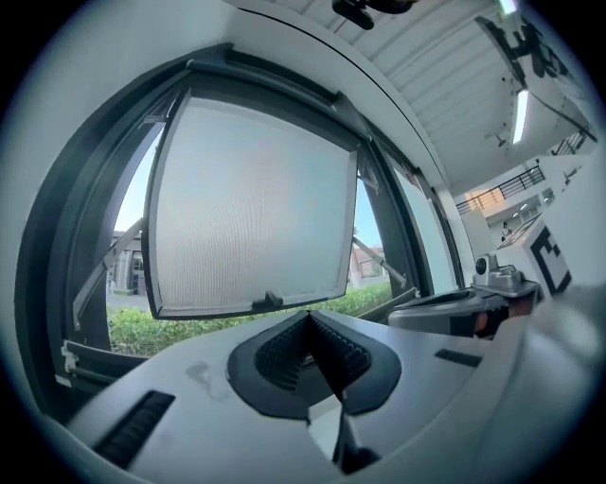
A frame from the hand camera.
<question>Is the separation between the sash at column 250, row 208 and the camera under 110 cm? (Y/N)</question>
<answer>Y</answer>
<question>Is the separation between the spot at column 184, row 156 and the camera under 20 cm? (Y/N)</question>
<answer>N</answer>
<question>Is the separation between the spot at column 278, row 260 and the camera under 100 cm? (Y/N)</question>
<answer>Y</answer>
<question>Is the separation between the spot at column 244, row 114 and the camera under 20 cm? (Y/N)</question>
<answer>N</answer>
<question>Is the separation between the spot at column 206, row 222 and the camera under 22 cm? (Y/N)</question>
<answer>N</answer>
